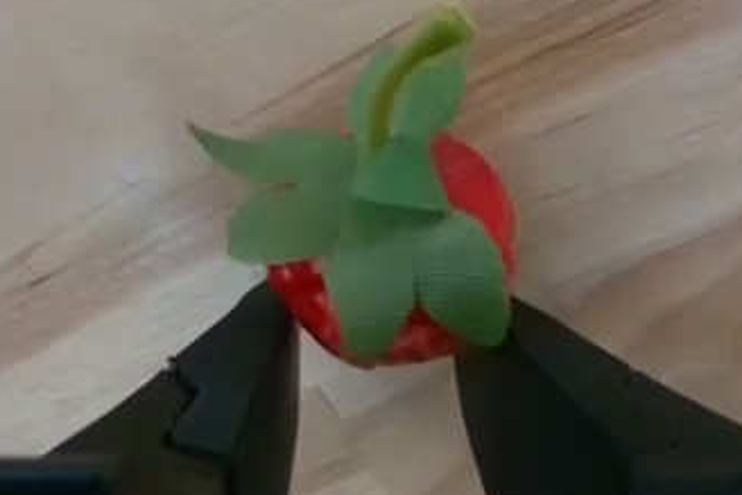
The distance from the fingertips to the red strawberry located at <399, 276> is 26 mm.
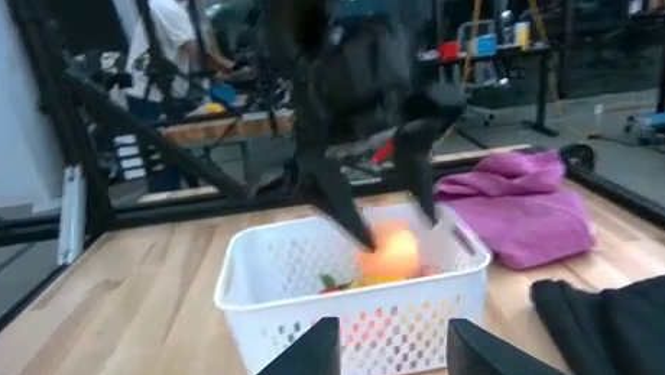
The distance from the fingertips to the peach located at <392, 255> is 285 mm.
